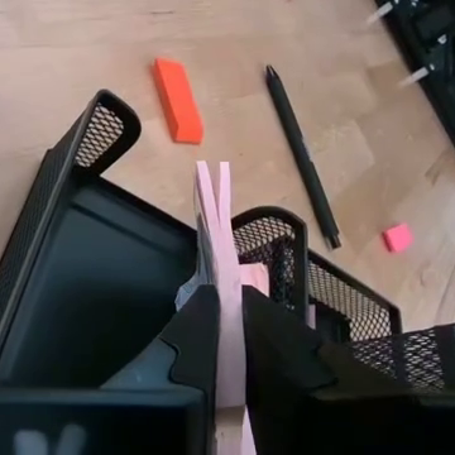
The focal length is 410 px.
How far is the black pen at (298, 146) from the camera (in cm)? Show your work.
Physical size ≈ 14.4 cm
Edge pixels: (268, 66), (336, 247)
Size in pixels = √((336 − 268)² + (247 − 66)²) = 193 px
Depth = focal length × physical size ÷ size in pixels = 410 × 14.4 ÷ 193 = 30.6 cm
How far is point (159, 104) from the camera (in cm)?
22.6
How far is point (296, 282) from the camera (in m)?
0.168
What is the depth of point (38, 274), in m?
0.147
